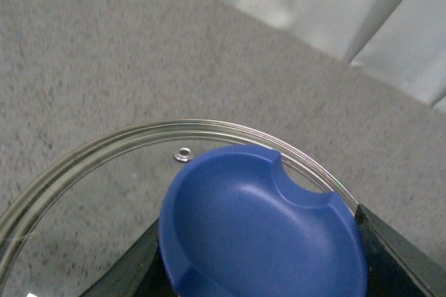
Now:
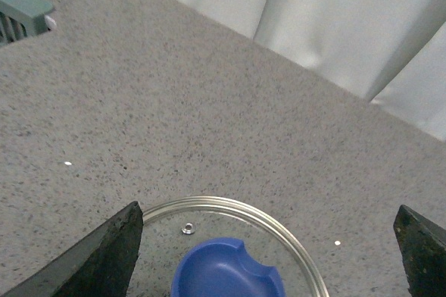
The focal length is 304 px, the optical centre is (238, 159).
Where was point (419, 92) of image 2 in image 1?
[403, 48]
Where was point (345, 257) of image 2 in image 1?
hidden
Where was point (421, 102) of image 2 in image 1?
[404, 61]
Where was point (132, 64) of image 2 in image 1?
[64, 23]
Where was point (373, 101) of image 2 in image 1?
[353, 63]
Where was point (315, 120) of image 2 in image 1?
[289, 83]
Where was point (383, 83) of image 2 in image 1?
[363, 41]
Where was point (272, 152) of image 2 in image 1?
[239, 121]
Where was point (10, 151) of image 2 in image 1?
out of view
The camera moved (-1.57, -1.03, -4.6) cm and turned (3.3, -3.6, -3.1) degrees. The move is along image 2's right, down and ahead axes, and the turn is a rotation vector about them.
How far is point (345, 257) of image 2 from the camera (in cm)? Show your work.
In image 1: hidden, so can't triangulate
Depth ≈ 25.4 cm
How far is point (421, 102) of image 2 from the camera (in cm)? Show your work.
In image 1: (404, 61)
Lens distortion: small
With the camera's turn undone = (404, 61) rotated by (-3.3, 3.6, 3.1) degrees = (432, 86)
Shift in y = 86 - 102 = -16 px
Pixels from centre = 86 - 159 = -73 px
Depth = (focal length * move down - pixels from centre * move ahead) / shift = (304 * (-1.03) - (-73) * (-4.6)) / (-16) = (-313.12 - 335.8) / (-16) = -648.92 / (-16) = 40.6 cm
